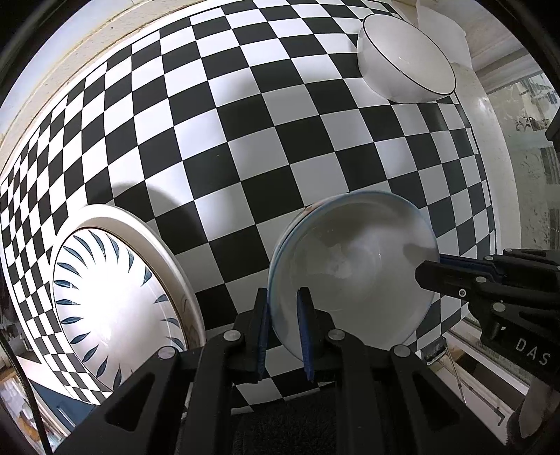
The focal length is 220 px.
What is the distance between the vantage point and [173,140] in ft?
0.549

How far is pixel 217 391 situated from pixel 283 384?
0.630 feet

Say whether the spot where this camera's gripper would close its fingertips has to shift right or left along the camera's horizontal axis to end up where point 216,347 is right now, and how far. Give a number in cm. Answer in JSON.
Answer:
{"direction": "left", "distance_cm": 2.5}

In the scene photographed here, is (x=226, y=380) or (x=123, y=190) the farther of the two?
(x=123, y=190)

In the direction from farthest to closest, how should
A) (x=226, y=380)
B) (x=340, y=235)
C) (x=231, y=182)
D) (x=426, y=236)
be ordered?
(x=231, y=182) > (x=340, y=235) > (x=426, y=236) > (x=226, y=380)

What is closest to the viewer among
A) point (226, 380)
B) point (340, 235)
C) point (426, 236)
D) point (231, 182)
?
point (226, 380)

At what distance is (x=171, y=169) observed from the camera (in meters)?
0.170

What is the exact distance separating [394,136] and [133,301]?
302mm

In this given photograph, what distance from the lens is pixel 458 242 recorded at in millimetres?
201

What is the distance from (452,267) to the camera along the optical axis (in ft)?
0.320

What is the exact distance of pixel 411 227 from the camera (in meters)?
0.123

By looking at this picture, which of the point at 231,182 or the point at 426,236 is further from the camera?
the point at 231,182

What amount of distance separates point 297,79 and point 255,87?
0.043 m

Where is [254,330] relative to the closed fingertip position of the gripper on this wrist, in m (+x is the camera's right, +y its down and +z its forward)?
(-0.011, 0.004, -0.046)

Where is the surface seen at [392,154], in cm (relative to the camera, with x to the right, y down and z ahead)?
(11.1, -8.4, 18.4)

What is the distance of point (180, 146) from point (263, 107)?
8.5 centimetres

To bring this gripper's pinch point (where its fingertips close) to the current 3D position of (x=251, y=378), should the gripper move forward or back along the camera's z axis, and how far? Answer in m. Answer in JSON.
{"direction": "back", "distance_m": 0.063}

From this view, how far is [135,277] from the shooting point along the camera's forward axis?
0.150 m

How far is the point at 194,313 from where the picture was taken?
140 mm

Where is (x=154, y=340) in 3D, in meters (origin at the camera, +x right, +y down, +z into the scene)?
(-0.118, 0.094, 0.157)

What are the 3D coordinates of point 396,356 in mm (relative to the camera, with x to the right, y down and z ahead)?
(42, 43, 62)

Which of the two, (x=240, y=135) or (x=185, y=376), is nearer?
(x=185, y=376)

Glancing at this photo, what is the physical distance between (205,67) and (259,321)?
0.777 ft

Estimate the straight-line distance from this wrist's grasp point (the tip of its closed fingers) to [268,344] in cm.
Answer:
9.4

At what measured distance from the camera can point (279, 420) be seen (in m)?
0.181

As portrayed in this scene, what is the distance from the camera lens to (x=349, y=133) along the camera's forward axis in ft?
0.588

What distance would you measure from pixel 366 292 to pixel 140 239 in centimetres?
17.9
